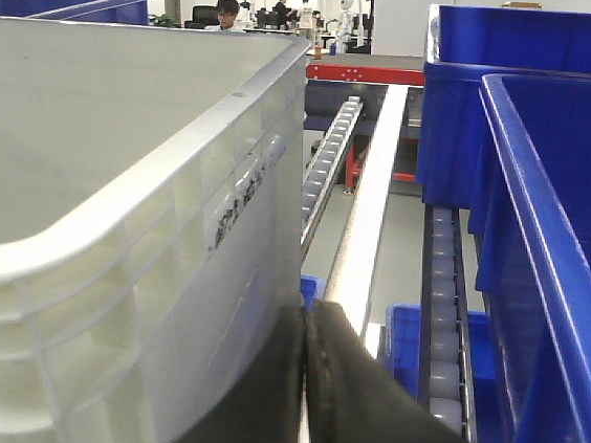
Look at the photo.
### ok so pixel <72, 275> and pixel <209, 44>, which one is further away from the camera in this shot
Pixel <209, 44> is the more distant one.

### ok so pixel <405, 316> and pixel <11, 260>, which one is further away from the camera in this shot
Pixel <405, 316> is the more distant one.

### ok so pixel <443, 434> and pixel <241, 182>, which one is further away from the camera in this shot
Pixel <241, 182> is the more distant one.

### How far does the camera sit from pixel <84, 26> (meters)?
0.368 metres from the camera.

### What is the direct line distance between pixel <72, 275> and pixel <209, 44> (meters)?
That's roughly 0.257 metres.

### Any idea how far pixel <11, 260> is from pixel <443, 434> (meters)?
Just about 0.098 metres.

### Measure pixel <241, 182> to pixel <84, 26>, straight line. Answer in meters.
Around 0.215 metres.

